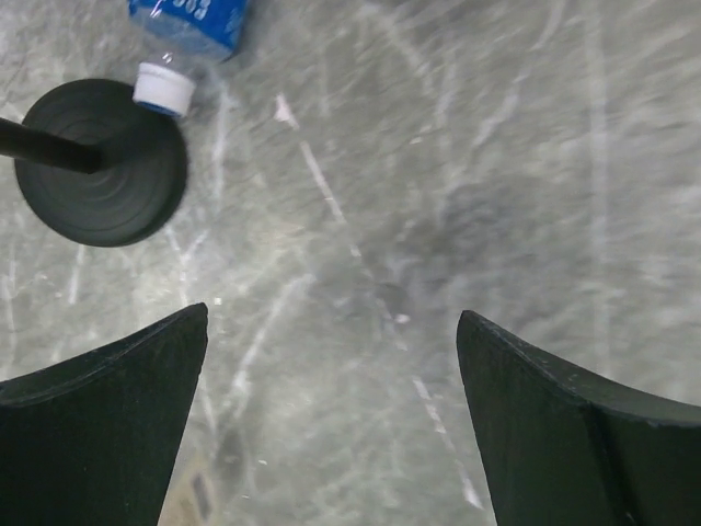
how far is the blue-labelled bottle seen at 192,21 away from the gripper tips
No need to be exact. 19 centimetres
